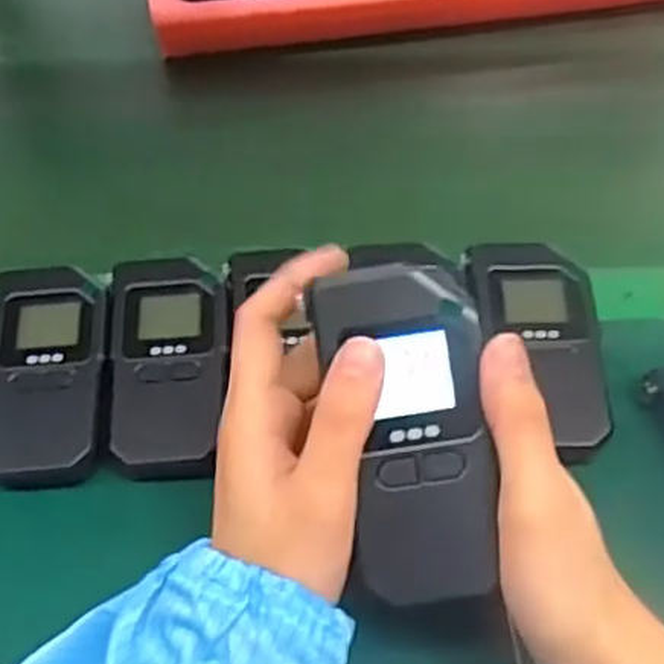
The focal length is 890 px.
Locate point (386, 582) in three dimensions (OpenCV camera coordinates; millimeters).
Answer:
(19, 87, 309)

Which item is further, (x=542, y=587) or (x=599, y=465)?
(x=599, y=465)

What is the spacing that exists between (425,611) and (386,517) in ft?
0.240

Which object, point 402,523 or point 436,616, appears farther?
point 436,616

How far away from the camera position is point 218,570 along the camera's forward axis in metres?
0.304

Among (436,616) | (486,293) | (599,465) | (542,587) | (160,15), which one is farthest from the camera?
(160,15)

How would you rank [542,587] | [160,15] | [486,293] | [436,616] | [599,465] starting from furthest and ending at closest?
[160,15] > [486,293] > [599,465] > [436,616] > [542,587]

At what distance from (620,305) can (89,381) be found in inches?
10.82

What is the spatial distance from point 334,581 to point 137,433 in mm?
141

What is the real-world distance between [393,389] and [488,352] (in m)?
0.035

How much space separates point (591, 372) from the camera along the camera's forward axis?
1.367ft

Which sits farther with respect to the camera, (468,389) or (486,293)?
(486,293)

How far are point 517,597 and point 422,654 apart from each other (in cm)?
7.0

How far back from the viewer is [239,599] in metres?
0.298

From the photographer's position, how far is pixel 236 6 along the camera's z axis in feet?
1.977

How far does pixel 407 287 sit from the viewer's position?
1.019 feet

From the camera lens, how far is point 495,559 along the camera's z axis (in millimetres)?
306

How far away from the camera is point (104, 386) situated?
414mm

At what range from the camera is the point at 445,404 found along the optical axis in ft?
1.023

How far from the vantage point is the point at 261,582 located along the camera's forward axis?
0.299 m

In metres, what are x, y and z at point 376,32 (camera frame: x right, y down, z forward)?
(0.032, -0.214, 0.645)

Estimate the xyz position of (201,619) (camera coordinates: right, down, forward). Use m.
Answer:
(-0.044, 0.097, 0.297)

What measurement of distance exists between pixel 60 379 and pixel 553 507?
236 mm
